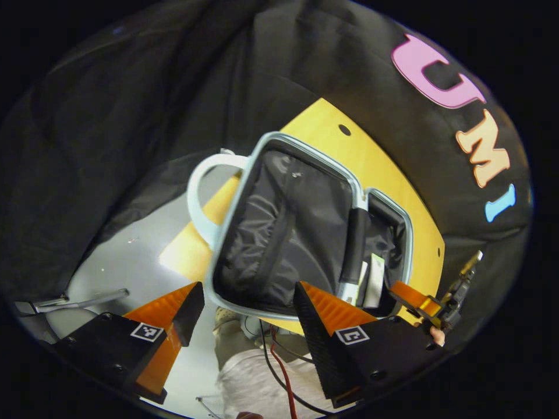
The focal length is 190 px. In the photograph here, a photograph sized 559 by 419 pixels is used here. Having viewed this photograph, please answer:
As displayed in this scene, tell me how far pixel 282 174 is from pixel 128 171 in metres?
0.57

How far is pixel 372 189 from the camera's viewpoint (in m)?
0.38

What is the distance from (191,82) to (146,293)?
1.08 meters

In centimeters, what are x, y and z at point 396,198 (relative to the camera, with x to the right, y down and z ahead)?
(42.5, -4.7, 57.5)

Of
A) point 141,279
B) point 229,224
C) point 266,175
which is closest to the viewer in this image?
point 229,224

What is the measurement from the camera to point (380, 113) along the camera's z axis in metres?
0.52

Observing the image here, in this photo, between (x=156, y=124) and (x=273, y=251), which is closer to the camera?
(x=273, y=251)

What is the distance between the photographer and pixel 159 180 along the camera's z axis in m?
0.74

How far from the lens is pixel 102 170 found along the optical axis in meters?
0.36

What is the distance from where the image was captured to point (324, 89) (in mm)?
556

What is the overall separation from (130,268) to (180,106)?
0.90 metres

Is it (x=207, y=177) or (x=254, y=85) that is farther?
(x=207, y=177)

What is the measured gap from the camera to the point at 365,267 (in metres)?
0.37

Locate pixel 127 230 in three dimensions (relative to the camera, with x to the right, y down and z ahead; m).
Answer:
(-0.797, 0.127, 0.738)

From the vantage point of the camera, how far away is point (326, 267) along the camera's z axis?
278 millimetres

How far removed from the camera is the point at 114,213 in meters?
0.62

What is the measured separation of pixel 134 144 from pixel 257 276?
58.0 cm

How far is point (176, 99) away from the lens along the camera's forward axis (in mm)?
435

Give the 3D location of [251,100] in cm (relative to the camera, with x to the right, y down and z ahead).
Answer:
(-10.7, -56.2, 70.3)

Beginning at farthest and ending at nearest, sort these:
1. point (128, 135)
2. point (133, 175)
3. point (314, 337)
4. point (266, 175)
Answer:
point (133, 175), point (128, 135), point (266, 175), point (314, 337)

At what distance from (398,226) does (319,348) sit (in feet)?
1.63

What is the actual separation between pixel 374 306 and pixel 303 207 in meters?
0.32

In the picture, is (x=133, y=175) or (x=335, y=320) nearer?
(x=335, y=320)
